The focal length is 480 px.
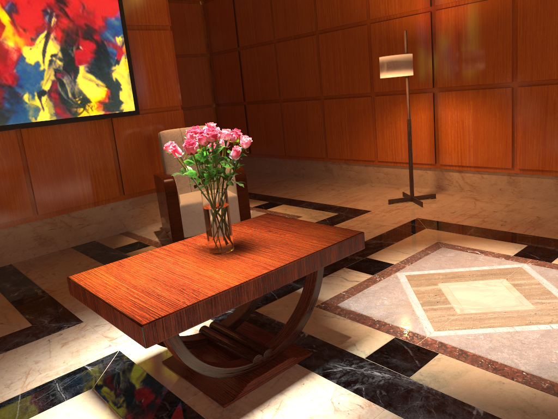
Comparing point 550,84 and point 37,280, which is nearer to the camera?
point 37,280

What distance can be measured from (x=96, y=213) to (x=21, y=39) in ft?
5.36

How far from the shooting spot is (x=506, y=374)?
201 cm

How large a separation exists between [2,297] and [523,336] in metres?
3.31

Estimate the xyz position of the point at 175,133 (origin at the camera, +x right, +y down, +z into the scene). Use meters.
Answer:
(-0.97, -0.53, 4.52)

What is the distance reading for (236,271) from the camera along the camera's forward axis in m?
1.97

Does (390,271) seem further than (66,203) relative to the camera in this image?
No

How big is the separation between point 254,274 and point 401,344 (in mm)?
878

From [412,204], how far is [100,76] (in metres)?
3.20

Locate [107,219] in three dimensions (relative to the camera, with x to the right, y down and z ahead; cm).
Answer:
(-166, 28, 467)

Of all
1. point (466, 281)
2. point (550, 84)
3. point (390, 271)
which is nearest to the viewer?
point (466, 281)

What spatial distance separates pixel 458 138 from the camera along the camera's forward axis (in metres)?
4.92

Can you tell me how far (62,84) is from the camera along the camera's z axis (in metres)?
4.20

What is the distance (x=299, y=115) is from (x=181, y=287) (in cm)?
491

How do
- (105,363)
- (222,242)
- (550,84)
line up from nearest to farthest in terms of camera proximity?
(222,242) → (105,363) → (550,84)

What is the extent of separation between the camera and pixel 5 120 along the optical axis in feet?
12.9

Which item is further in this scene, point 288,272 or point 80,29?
point 80,29

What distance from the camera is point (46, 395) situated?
2.18 m

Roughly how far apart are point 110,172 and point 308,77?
2.90 meters

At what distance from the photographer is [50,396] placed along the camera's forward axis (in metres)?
2.17

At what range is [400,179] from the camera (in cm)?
560

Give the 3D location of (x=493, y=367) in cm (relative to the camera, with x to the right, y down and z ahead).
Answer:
(91, 76, 206)

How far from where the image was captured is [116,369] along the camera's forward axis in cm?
234
